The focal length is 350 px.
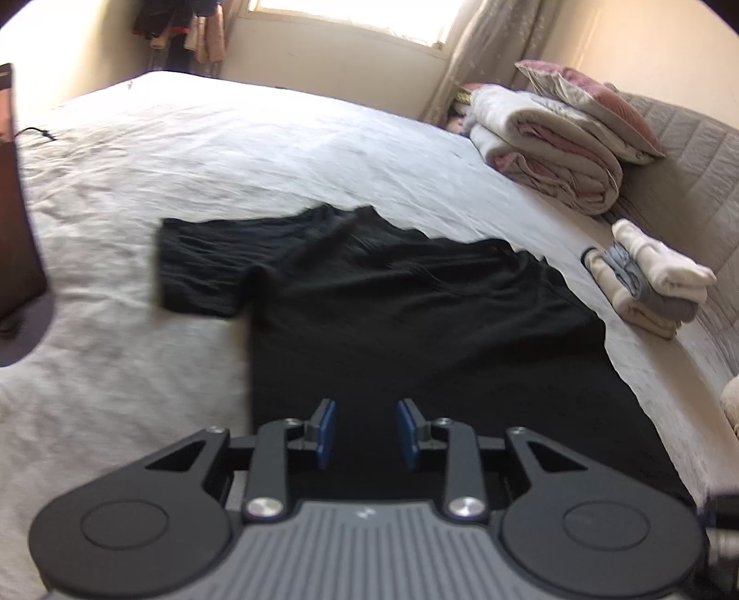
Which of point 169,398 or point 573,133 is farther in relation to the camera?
point 573,133

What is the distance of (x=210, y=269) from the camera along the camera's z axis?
0.25 m

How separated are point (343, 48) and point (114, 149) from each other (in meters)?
2.18

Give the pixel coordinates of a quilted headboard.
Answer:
(693,153)

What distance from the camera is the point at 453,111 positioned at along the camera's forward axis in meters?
1.95

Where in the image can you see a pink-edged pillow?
(596,106)

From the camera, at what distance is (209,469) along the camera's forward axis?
2.83 inches

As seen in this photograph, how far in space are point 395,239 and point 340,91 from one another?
2272 mm

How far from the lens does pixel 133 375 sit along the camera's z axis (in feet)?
0.56

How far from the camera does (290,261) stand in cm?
28.1

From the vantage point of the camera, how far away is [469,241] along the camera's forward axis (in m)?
0.45

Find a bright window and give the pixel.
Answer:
(350,18)

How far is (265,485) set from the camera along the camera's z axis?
6.8 centimetres

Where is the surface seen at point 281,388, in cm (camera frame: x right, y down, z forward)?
(-4.8, 3.7, 19.6)

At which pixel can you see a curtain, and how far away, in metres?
(489,50), 1.686 metres

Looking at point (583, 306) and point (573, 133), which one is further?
point (573, 133)

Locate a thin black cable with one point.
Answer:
(44,132)

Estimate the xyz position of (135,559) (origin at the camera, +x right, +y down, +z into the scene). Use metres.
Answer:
(-0.039, 0.039, 0.038)

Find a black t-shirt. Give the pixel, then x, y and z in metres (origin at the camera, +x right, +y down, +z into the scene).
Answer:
[415,314], at (0.043, -0.009, 0.288)

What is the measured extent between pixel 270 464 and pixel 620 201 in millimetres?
1417

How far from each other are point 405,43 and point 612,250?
2.25 metres

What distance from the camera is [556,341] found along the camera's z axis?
0.31 meters

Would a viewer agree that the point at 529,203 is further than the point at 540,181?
No
